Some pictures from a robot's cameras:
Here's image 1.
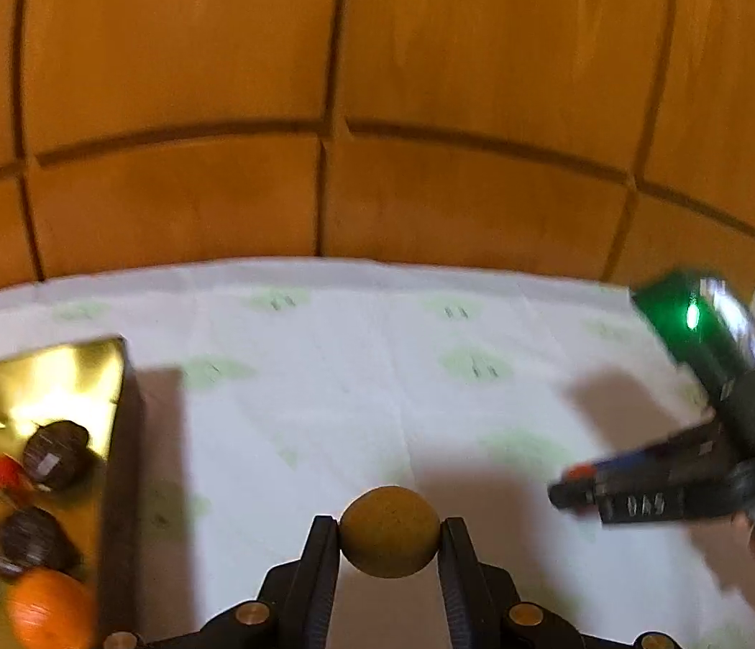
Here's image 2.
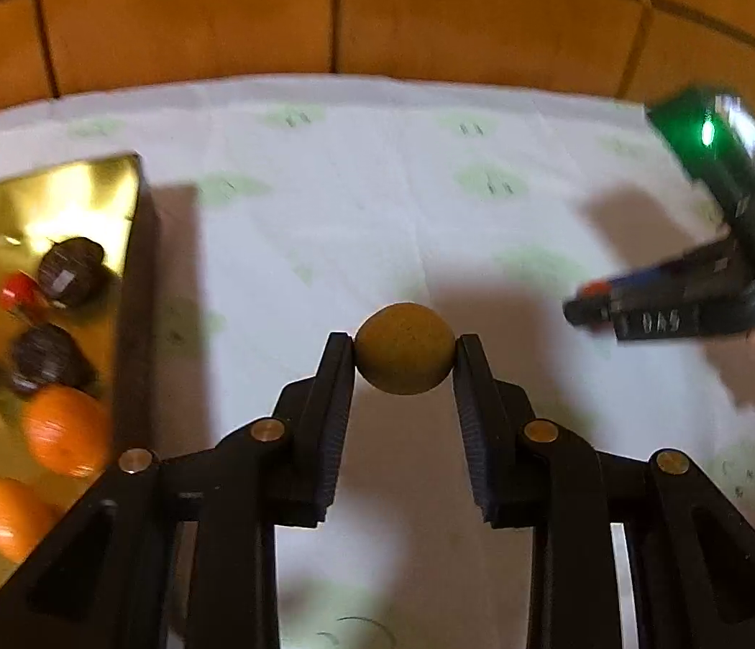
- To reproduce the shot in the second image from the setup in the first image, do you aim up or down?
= down
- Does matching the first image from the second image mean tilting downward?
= no
